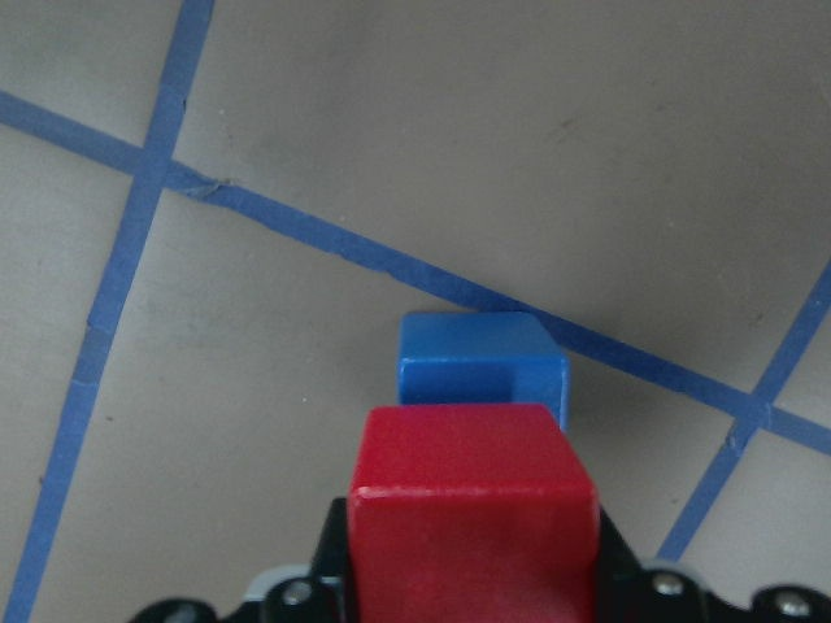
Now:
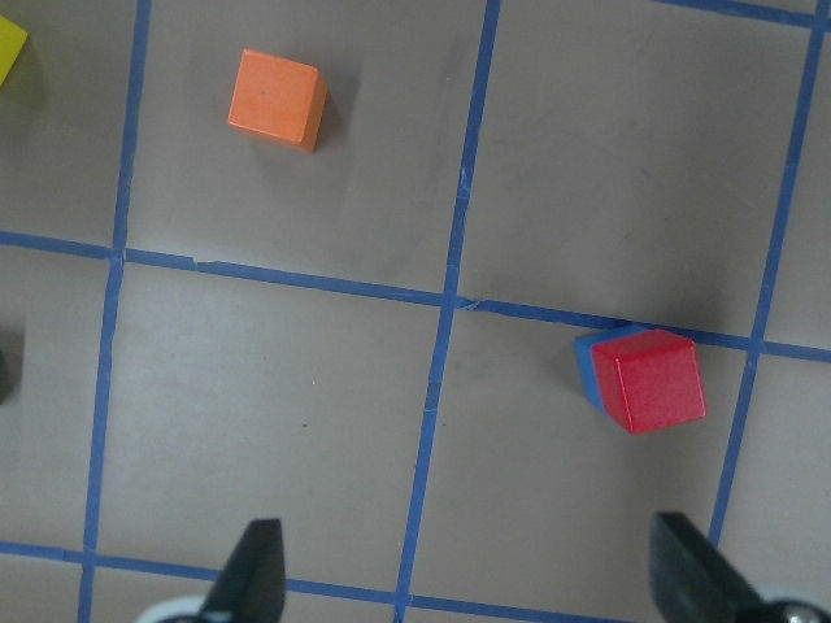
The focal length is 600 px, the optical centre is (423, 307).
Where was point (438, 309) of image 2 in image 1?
[128, 180]
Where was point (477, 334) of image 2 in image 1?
[203, 255]
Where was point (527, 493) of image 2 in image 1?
[254, 576]
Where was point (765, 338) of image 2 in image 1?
[778, 401]
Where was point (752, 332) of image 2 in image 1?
[756, 387]
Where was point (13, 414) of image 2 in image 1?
out of view
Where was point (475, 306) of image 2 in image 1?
[208, 194]
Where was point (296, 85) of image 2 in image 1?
out of view
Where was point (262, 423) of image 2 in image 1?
out of view
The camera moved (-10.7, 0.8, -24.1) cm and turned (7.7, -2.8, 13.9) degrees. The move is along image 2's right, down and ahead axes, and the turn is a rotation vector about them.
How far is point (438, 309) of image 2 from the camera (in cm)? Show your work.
In image 1: (128, 180)
Lens distortion: small
With the camera's turn undone = (128, 180) rotated by (-7.7, 2.8, -13.9) degrees = (155, 332)
Disparity in x = 155 − 438 = -283 px
Pixels from centre = 155 − 423 = -268 px
Depth = (focal length × move right − pixels from centre × move ahead) / disparity = (600 × (-10.7) − (-268) × (-24.1)) / (-283) = (-6420 − 6458.8) / (-283) = -12878.8 / (-283) = 45.5 cm
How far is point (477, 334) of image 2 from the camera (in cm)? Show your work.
In image 1: (203, 255)
Lens distortion: small
With the camera's turn undone = (203, 255) rotated by (-7.7, 2.8, -13.9) degrees = (239, 385)
Disparity in x = 239 − 477 = -238 px
Pixels from centre = 239 − 423 = -184 px
Depth = (focal length × move right − pixels from centre × move ahead) / disparity = (600 × (-10.7) − (-184) × (-24.1)) / (-238) = (-6420 − 4434.4) / (-238) = -10854.4 / (-238) = 45.6 cm
